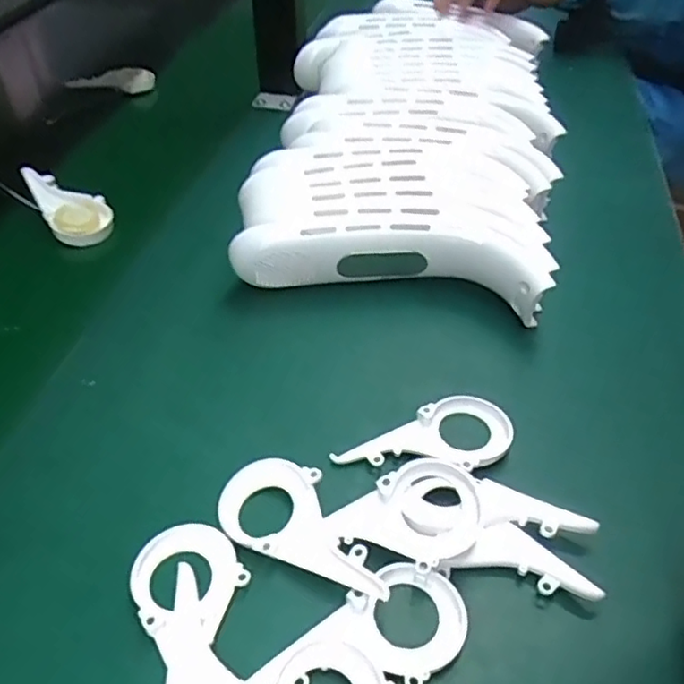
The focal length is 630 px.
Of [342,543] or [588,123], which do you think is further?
[588,123]

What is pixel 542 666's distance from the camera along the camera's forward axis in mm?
255

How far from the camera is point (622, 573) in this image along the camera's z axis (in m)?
0.287

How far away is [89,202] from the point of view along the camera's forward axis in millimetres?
500

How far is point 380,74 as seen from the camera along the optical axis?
1.874 feet

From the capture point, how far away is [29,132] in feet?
2.091

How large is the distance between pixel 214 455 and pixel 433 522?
4.78 inches

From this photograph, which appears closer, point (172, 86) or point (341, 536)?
point (341, 536)

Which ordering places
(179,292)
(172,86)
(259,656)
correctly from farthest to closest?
(172,86) > (179,292) > (259,656)

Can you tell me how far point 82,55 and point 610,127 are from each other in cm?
76.2

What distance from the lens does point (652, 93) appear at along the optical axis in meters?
1.012

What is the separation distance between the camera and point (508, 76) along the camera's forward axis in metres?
0.584

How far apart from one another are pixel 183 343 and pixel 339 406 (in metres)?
0.107

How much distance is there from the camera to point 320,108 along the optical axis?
0.514 meters

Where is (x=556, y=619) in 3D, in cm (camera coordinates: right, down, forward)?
(9.3, 12.0, 27.2)

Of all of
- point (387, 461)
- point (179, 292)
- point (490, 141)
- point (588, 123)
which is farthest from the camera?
point (588, 123)

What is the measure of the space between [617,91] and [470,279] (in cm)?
43.6

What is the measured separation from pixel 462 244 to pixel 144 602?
0.269 m

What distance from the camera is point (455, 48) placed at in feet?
2.053

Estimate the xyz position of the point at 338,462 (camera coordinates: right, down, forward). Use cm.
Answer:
(-0.2, 6.3, 32.6)

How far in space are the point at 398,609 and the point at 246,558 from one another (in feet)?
0.234

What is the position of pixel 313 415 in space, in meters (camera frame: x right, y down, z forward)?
(-0.016, 0.042, 0.353)

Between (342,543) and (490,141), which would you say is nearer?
(342,543)
